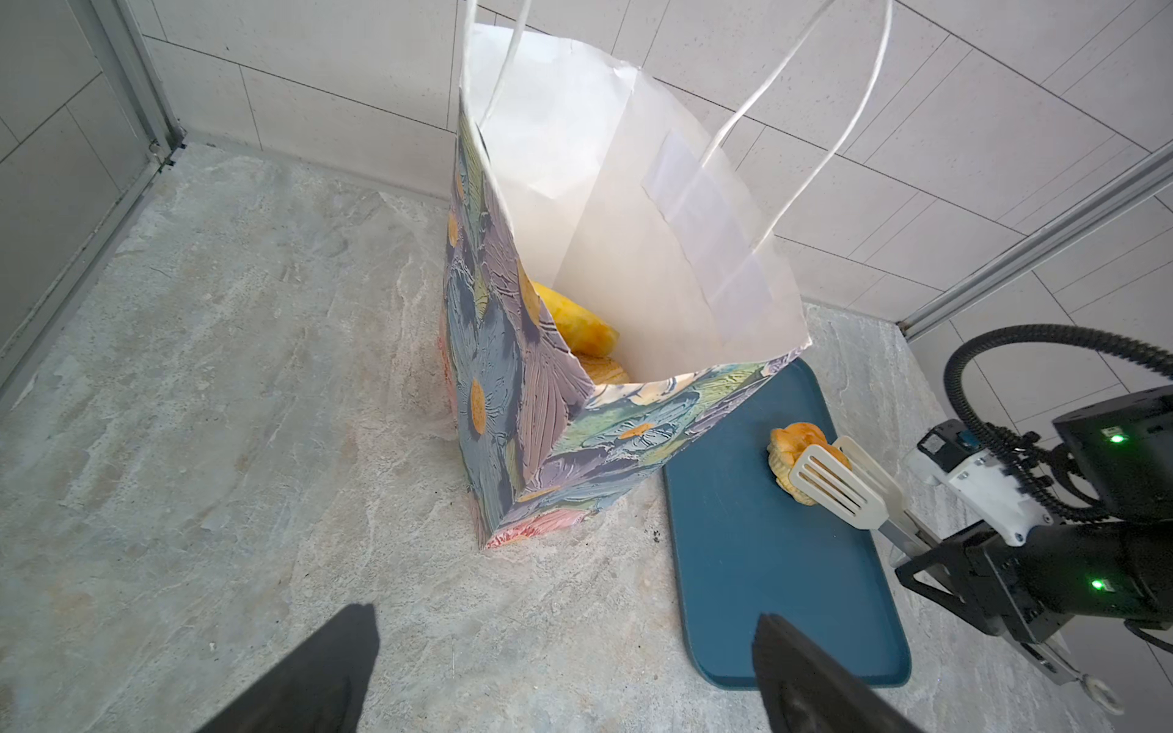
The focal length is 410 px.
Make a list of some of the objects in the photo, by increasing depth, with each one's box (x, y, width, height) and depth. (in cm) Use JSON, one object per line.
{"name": "floral paper gift bag", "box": [440, 21, 369, 526], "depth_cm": 32.2}
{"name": "yellow food item", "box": [532, 282, 87, 75], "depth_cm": 33.8}
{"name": "blue tray", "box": [665, 359, 246, 330], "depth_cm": 44.1}
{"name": "yellow food item", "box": [768, 423, 83, 83], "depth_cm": 48.5}

